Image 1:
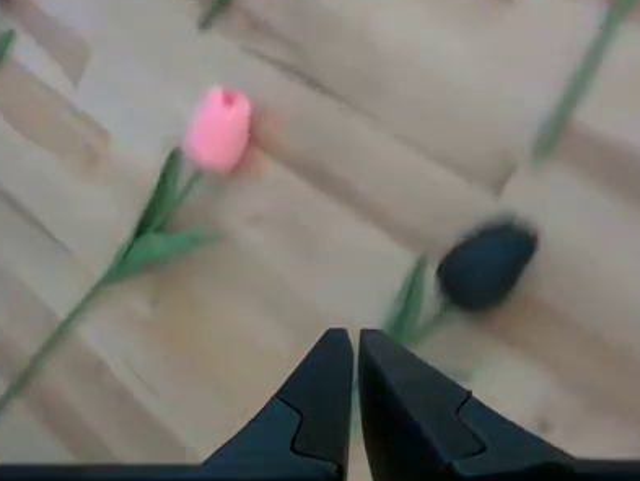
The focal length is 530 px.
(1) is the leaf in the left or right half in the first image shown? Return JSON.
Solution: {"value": "left"}
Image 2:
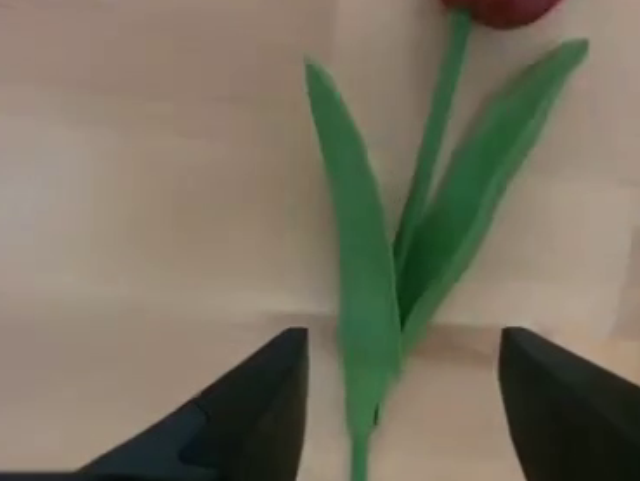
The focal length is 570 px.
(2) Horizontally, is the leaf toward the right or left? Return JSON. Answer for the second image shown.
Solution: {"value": "right"}
